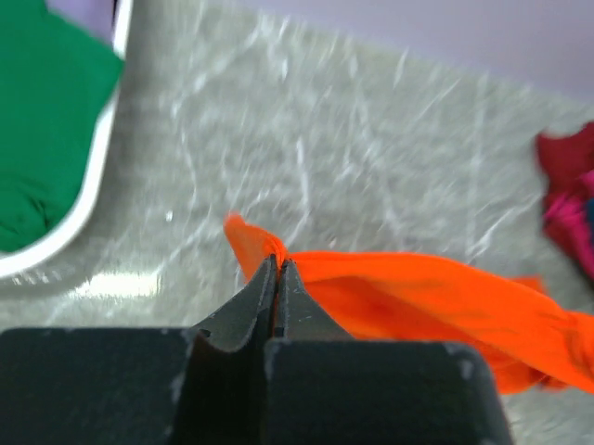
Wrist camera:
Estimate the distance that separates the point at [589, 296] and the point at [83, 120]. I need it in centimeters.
68.4 cm
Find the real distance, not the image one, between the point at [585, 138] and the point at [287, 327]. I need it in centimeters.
71.6 cm
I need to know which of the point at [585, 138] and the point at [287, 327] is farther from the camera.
the point at [585, 138]
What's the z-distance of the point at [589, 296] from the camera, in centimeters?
53.9 cm
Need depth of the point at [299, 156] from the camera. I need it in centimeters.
42.1 cm
